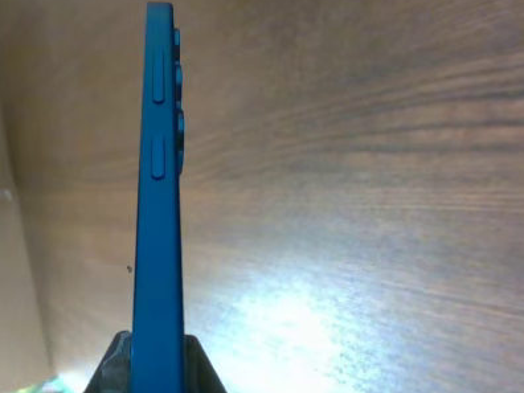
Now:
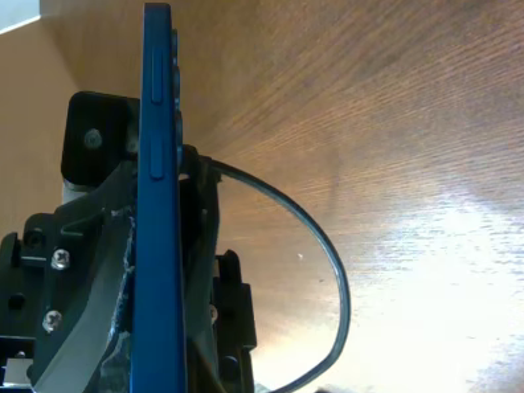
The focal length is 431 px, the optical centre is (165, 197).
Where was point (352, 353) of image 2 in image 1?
hidden
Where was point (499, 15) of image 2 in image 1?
[304, 175]
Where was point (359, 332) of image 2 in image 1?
hidden
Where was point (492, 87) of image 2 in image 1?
[290, 220]
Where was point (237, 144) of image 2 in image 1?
[118, 182]
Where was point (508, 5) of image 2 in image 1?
[309, 172]
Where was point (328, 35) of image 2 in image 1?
[206, 132]
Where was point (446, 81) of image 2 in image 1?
[267, 203]
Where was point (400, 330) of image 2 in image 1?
hidden
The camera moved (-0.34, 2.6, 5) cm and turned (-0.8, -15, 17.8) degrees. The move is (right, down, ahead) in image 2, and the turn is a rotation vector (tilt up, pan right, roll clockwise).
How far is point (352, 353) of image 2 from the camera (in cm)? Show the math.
Match in image 1: hidden, so can't triangulate
Depth ≈ 42.3 cm
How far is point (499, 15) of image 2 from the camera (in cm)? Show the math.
Match in image 1: (304, 175)
Lens distortion: small
With the camera's turn undone = (304, 175) rotated by (0.8, 15, -17.8) degrees = (425, 100)
Disparity in y = 100 - 15 = 85 px
Pixels from centre = 100 - 197 = -97 px
Depth = (focal length · move down - pixels from centre · move ahead) / disparity = (431 · 2.6 - (-97) · 5) / 85 = (1120.6 - (-485)) / 85 = 1605.6 / 85 = 18.9 cm
